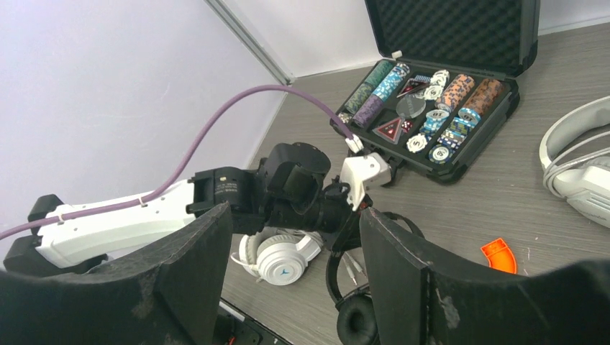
Which of the point at 19,94 and the point at 448,273 is at the greater distance from the camera?
the point at 19,94
So how far away from us is the point at 162,29 in this picture?
81.5 cm
Estimate the camera's range to the point at 170,253.
8.9 cm
Seen from the camera, which is farther off, the point at 450,169 or the point at 233,303?
the point at 233,303
Please verify whether the lens is less than 100 cm from the point at 296,310. (Y/N)
Y
I'd like to know the distance between the point at 19,94 and the point at 450,169.
84.0 cm
